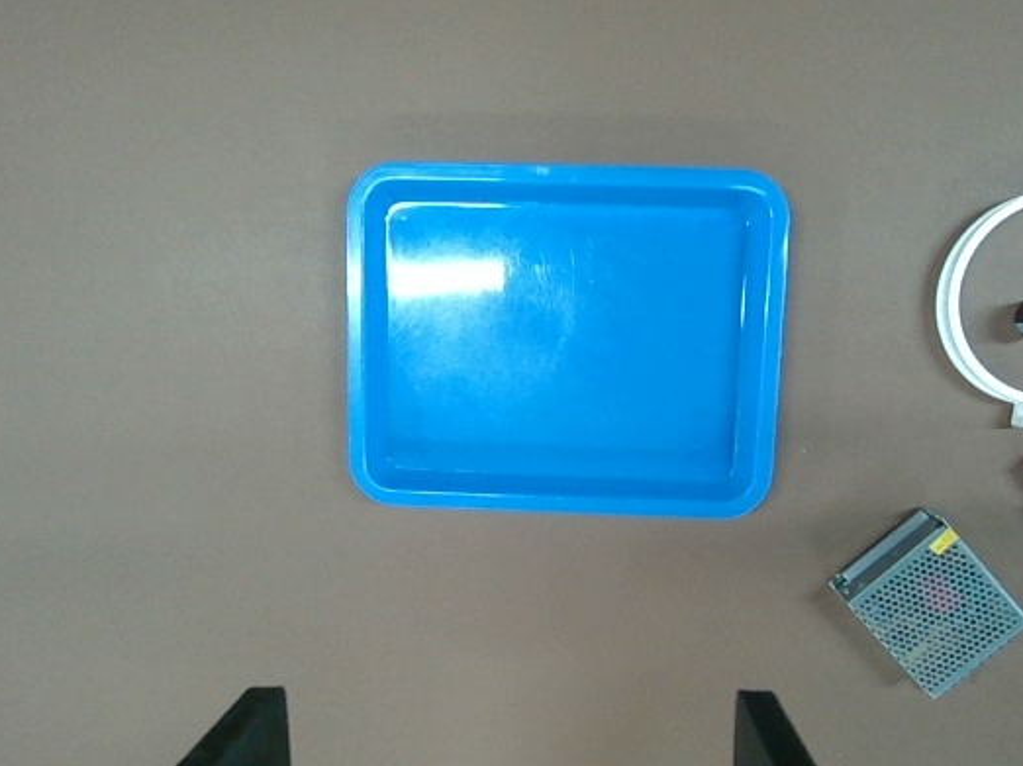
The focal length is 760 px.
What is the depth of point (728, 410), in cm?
61.2
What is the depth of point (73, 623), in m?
0.660
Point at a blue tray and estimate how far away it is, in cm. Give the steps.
Position in the image: (567, 328)
Edge pixels: (348, 333), (781, 345)
Apparent size = √((781 − 348)² + (345 − 333)²) = 433 px
Actual size ≈ 33.4 cm
Distance from the camera = focal length × actual size / apparent size = 760 × 33.4 / 433 = 58.6 cm
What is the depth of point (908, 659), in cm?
60.9
